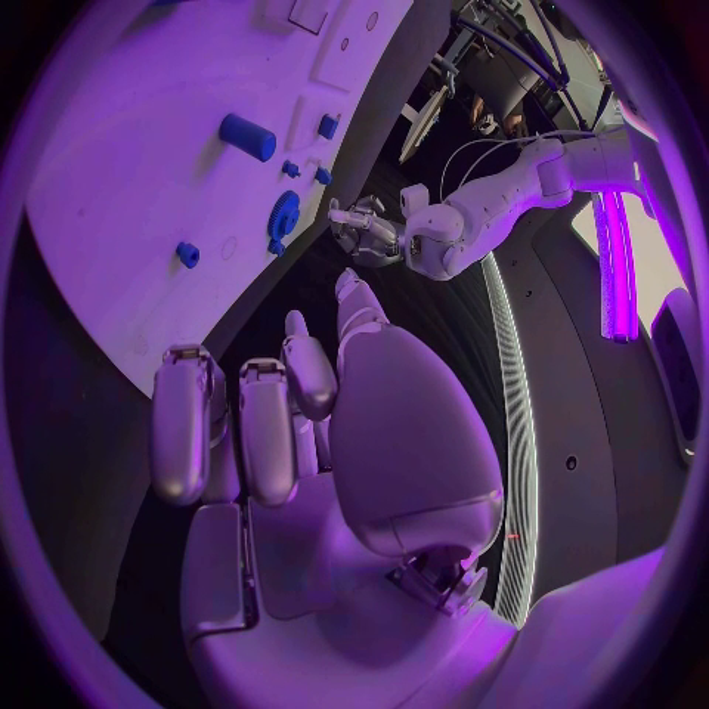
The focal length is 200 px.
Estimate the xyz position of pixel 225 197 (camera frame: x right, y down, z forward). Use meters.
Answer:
(-0.103, -0.105, 0.127)

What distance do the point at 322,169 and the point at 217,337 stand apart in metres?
0.269

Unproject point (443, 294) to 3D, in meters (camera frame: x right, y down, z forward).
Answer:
(0.670, -0.342, 1.296)

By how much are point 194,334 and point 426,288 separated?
1227mm

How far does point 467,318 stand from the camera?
55.21 inches

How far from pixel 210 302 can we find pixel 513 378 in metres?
2.020

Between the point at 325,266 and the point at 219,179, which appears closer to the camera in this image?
the point at 219,179

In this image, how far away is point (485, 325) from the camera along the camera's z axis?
64.15 inches

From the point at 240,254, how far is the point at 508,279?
9.573 feet

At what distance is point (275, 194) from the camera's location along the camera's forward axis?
7.99 inches

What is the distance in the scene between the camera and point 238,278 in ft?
0.759

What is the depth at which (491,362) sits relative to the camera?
4.619 feet

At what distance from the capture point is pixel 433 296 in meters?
1.193

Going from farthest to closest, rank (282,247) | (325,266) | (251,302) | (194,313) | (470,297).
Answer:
(470,297) → (325,266) → (251,302) → (282,247) → (194,313)

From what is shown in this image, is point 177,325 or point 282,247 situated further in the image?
point 282,247

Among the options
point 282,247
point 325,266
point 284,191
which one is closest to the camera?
point 284,191

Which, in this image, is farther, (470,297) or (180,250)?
(470,297)

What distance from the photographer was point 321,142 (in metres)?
0.203

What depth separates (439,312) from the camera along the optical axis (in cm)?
116.0

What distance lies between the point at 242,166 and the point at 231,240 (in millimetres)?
66

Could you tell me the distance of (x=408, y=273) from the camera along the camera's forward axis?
111.4 cm

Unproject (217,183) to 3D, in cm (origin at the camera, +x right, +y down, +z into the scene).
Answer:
(-9.9, -10.4, 11.0)

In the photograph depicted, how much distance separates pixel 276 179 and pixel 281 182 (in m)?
0.014
